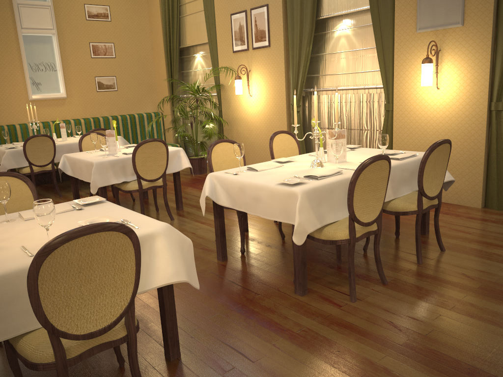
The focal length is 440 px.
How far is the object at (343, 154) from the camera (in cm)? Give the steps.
Opposite edges: (333, 129), (334, 163)
True size ≈ 28.1 cm
Size in the image = √((334 − 333)² + (163 − 129)²) = 34 px
Distance = focal length × true size ÷ size in the image = 440 × 28.1 ÷ 34 = 363.6 cm
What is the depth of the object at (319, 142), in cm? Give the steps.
Opposite edges: (318, 121), (318, 164)
True size ≈ 37.0 cm
Size in the image = 164 − 121 = 43 px
Distance = focal length × true size ÷ size in the image = 440 × 37.0 ÷ 43 = 378.6 cm
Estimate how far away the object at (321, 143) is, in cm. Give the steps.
Opposite edges: (321, 130), (319, 150)
True size ≈ 19.5 cm
Size in the image = √((321 − 319)² + (150 − 130)²) = 20 px
Distance = focal length × true size ÷ size in the image = 440 × 19.5 ÷ 20 = 429.0 cm
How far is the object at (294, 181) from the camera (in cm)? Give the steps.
Opposite edges: (278, 183), (310, 180)
True size ≈ 21.9 cm
Size in the image = √((310 − 278)² + (183 − 180)²) = 32 px
Distance = focal length × true size ÷ size in the image = 440 × 21.9 ÷ 32 = 301.1 cm
